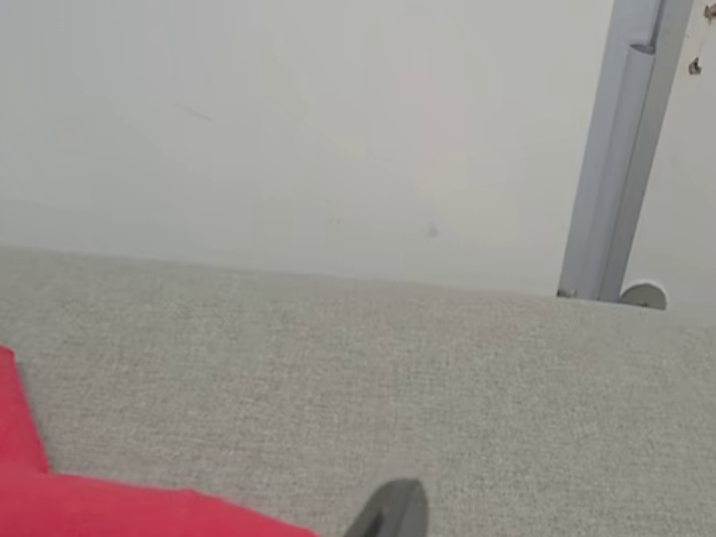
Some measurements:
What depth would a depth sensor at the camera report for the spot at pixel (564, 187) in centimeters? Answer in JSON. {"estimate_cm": 55.1}
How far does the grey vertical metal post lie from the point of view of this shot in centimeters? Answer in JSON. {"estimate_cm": 52.4}
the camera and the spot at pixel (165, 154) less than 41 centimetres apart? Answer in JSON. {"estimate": false}
